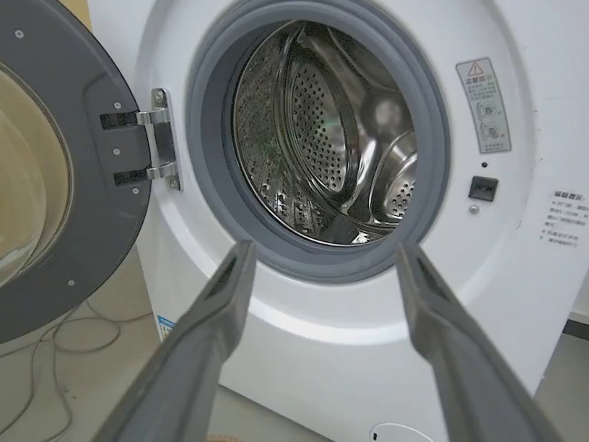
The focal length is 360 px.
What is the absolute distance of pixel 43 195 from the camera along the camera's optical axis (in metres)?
0.407

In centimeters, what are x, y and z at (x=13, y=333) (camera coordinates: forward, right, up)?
(47.8, -36.9, -14.8)

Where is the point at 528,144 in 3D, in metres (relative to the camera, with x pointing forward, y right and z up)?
(0.278, 0.192, 0.063)

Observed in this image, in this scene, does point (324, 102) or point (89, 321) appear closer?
point (324, 102)

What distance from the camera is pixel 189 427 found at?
2.57 inches

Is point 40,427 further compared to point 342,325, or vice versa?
point 40,427

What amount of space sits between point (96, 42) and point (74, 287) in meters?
0.312

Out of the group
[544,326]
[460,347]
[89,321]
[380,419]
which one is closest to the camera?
[460,347]

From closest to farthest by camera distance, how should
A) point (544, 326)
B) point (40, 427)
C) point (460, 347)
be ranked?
point (460, 347) < point (544, 326) < point (40, 427)

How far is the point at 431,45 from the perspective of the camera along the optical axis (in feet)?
0.976

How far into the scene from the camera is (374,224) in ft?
2.602

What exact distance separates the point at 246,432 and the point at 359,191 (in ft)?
1.721

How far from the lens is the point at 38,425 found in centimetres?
63.2

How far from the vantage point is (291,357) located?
0.523 metres

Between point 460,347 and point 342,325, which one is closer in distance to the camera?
point 460,347

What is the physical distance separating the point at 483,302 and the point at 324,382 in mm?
270

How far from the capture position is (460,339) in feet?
0.230

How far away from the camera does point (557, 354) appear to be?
728 millimetres

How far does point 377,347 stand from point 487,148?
263 millimetres

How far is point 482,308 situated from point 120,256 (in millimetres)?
466

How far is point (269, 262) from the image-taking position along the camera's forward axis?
0.494 meters

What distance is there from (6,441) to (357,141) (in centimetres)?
84.7

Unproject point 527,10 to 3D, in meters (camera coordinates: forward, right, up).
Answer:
(0.242, 0.167, 0.151)
